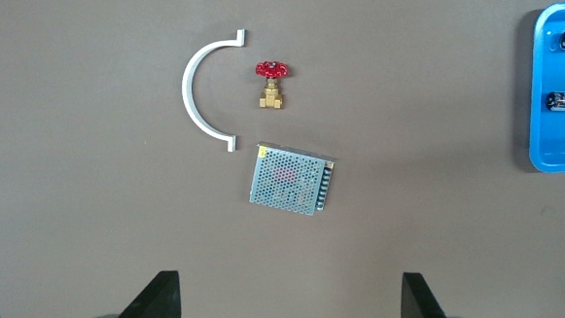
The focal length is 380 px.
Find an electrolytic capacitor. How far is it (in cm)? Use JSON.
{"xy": [558, 100], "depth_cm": 59.6}
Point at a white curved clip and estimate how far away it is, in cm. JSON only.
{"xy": [189, 74], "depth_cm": 61.2}
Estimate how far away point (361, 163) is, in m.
0.65
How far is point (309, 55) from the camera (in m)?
0.61
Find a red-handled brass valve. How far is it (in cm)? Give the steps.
Pixel: (270, 69)
Opposite edges: (272, 61), (272, 107)
Span in the image = 107 - 61 = 46 px
Physical span ~ 7.2 cm
Distance = focal length * physical span / span in the image = 380 * 7.2 / 46 = 59.5 cm
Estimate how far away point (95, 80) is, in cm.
63.4
